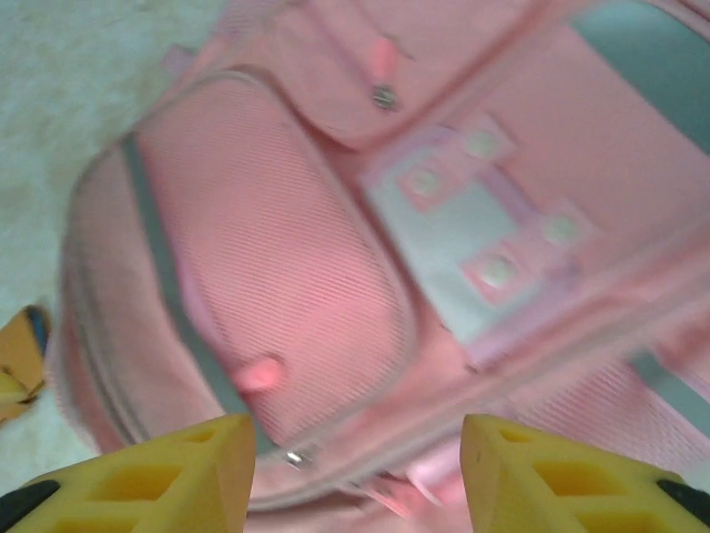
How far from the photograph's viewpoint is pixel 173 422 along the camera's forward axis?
252 mm

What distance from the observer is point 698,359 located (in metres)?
0.174

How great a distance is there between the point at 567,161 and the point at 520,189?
24mm

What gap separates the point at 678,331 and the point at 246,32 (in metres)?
0.313

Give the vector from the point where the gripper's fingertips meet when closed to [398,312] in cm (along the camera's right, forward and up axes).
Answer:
(2.1, 12.7, 1.5)

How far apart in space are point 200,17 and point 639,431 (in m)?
0.463

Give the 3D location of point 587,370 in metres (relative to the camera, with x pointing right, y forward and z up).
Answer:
(0.098, 0.183, -0.042)

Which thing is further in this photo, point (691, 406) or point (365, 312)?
point (365, 312)

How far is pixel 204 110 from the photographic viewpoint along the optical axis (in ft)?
0.988

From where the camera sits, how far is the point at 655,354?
17.7 cm

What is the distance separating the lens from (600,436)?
17.9 centimetres

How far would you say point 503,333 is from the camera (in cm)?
20.1

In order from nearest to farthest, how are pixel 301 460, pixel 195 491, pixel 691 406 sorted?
1. pixel 195 491
2. pixel 691 406
3. pixel 301 460

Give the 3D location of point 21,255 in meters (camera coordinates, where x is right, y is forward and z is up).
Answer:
(-0.344, 0.446, 0.016)

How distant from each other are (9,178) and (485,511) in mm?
593

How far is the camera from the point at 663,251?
0.601 feet

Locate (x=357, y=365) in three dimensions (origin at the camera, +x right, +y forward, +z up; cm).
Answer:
(0.1, 22.5, -4.9)

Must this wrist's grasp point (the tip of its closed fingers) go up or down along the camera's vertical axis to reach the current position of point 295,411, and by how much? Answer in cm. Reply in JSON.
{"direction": "down", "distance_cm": 3.8}

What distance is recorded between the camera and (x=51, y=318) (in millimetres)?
409

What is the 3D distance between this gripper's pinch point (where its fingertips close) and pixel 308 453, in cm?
14.3

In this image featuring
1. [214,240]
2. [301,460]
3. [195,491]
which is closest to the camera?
[195,491]

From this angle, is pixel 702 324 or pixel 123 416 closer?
pixel 702 324

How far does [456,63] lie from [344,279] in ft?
0.439

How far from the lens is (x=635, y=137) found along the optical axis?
0.646 feet

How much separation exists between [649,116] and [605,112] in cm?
1.8

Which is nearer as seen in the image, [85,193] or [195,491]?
[195,491]

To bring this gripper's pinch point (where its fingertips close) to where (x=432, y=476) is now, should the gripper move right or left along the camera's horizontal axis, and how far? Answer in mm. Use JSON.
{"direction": "right", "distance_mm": 35}
